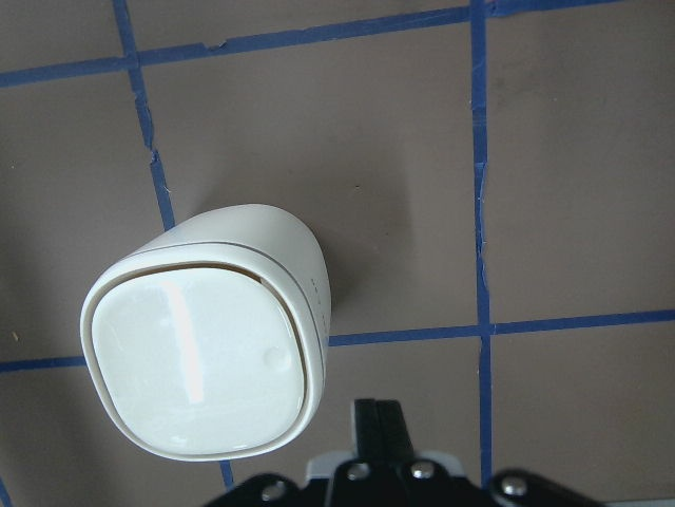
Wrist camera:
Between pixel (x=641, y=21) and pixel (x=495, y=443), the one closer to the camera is pixel (x=641, y=21).
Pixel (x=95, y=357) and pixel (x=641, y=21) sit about forty centimetres from each other.
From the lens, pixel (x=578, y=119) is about thirty-five centimetres away.
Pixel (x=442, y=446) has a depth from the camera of forty-four centimetres.
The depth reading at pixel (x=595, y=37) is thirty-three centimetres.
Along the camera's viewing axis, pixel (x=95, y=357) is twenty-seven centimetres out.
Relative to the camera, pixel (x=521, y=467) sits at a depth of forty-five centimetres.
